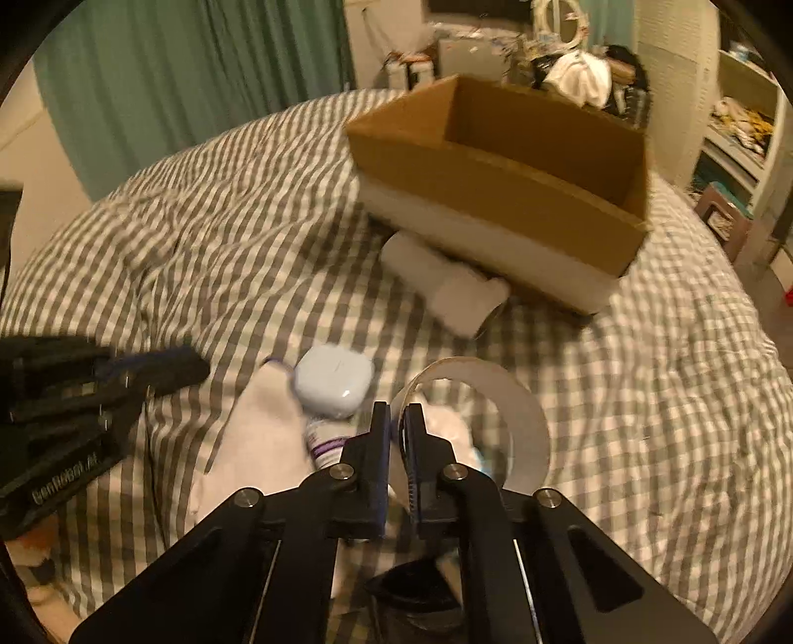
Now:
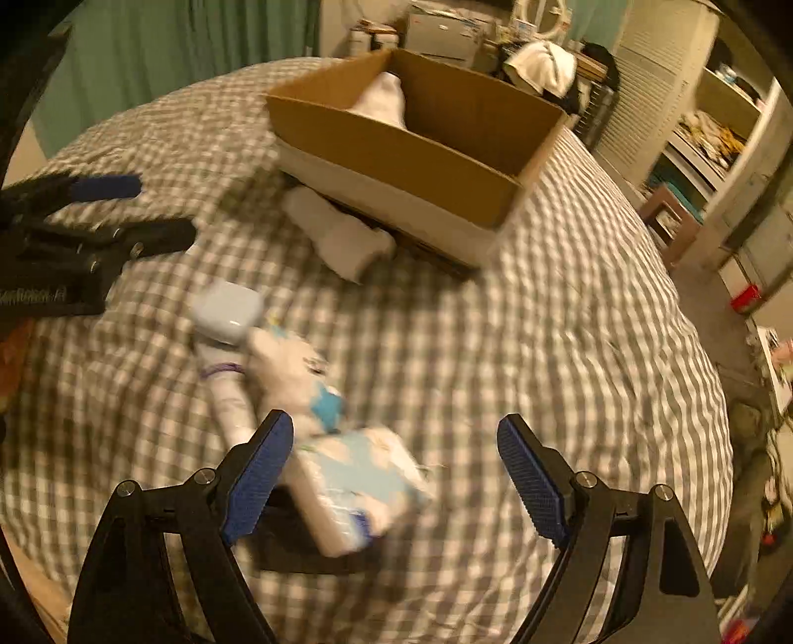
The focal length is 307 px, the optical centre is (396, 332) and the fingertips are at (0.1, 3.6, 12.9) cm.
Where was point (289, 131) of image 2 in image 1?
[379, 169]
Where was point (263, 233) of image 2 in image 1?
[358, 286]
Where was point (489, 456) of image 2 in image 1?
[618, 510]
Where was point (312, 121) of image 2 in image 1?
[404, 158]
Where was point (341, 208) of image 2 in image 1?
[446, 254]
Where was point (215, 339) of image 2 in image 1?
[323, 411]
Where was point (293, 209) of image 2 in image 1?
[394, 259]
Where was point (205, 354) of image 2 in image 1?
[312, 428]
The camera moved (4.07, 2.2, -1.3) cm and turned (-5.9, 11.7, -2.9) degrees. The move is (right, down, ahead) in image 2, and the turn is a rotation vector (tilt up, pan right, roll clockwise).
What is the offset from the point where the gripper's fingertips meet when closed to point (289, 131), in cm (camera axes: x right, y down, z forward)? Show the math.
Match in image 1: (379, 169)
Lens distortion: too large to triangulate
Estimated depth ~ 19.0 cm
Right of the camera ~ -8.3 cm
Down from the camera ~ -15.7 cm
Offset = (right, down, depth) - fingertips = (-8.3, -15.7, 19.0) - (0.1, 3.6, 12.9) = (-8.4, -19.3, 6.1) cm
Between the fingers? no
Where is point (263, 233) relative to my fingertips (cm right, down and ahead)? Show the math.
Match in image 1: (358, 286)
Lens distortion: too large to triangulate
Estimated depth ~ 23.1 cm
Right of the camera ~ -11.1 cm
Down from the camera ~ -8.4 cm
Offset = (right, down, depth) - fingertips = (-11.1, -8.4, 23.1) - (0.1, 3.6, 12.9) = (-11.2, -12.0, 10.2) cm
Between the fingers? no
